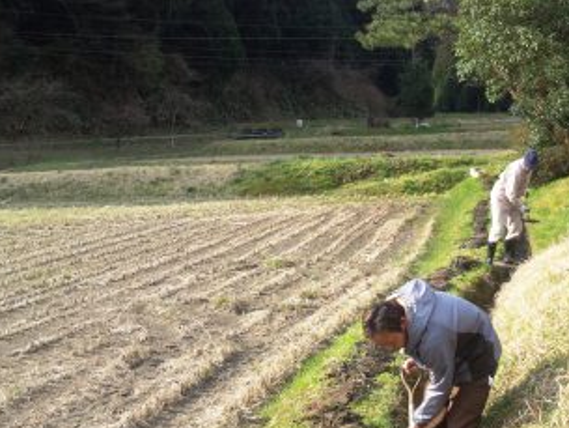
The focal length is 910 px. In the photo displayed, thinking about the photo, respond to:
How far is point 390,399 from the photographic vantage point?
20.9ft

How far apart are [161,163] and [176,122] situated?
18.8 metres

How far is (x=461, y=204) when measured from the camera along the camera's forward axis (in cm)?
1831

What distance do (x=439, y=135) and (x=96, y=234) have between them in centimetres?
2221

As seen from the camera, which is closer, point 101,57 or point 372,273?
point 372,273

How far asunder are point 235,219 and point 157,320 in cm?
939

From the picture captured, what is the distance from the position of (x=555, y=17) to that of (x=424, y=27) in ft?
45.2

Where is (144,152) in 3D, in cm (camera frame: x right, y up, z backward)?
(-549, 241, -3696)

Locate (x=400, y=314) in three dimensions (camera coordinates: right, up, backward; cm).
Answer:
(61, -53, -473)

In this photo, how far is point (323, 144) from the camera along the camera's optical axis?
34.3m

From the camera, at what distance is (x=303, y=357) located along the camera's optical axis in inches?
310

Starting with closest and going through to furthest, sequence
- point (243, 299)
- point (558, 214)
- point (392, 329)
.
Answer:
point (392, 329), point (243, 299), point (558, 214)

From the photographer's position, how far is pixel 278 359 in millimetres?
7789

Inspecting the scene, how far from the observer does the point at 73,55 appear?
47221 mm

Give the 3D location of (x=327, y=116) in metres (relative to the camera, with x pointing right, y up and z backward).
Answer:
(2.75, 6.09, -57.83)

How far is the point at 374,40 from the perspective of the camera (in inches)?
1138

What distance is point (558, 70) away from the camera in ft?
44.7

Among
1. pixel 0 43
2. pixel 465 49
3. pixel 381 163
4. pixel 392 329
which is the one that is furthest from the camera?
pixel 0 43

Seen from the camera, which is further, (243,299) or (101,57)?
(101,57)

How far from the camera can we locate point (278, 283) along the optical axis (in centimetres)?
1163

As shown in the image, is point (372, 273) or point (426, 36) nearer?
point (372, 273)

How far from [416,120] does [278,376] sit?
42200mm

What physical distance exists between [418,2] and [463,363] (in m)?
24.1
